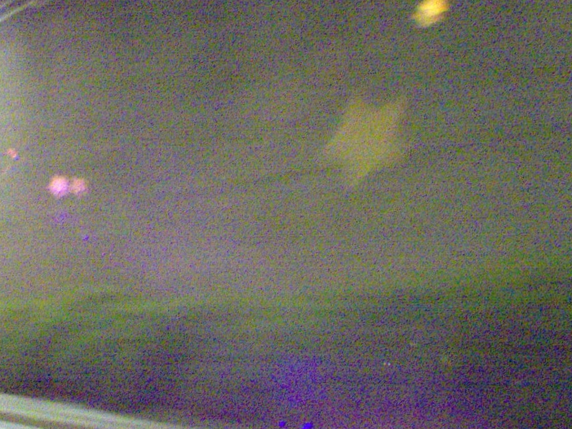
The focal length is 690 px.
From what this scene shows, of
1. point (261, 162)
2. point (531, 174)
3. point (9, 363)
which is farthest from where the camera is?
point (9, 363)

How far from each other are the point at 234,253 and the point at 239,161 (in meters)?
1.01

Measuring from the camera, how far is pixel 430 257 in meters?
6.11

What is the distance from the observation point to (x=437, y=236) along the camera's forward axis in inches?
271

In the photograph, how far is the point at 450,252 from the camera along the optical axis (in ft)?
21.1

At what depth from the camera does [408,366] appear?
5.59m

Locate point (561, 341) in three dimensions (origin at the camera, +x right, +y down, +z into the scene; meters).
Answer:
(1.84, 0.86, 5.15)

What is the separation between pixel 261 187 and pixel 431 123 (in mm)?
1889

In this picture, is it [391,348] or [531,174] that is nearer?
[391,348]

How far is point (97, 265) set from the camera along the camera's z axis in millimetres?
8740

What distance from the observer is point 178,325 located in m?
6.93

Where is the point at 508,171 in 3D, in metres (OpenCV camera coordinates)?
(1.90, -0.34, 6.64)

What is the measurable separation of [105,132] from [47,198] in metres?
1.48

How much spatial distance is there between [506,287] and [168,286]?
3.30 meters

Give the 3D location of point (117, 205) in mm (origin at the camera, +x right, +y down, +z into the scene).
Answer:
(-2225, -142, 8985)

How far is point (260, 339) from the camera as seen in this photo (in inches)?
248

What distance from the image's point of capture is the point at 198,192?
8310 millimetres

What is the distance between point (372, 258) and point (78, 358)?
345cm

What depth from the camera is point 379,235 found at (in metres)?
7.20

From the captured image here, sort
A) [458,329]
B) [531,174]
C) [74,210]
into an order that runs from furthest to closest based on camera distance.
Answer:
1. [74,210]
2. [531,174]
3. [458,329]

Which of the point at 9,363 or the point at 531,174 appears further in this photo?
the point at 9,363

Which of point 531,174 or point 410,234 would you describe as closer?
point 531,174

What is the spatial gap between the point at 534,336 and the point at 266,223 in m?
3.26
